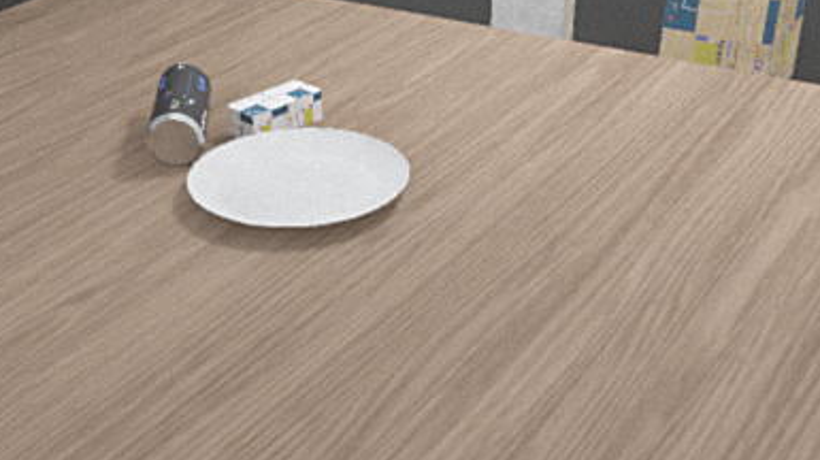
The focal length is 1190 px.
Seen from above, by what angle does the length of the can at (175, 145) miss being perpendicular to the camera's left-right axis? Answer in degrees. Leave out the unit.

5

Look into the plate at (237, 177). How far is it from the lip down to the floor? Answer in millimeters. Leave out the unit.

13

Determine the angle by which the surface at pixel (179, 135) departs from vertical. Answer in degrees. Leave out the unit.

0

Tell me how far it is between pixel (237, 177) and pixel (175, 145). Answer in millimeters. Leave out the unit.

68

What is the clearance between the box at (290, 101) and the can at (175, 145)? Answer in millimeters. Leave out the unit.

19

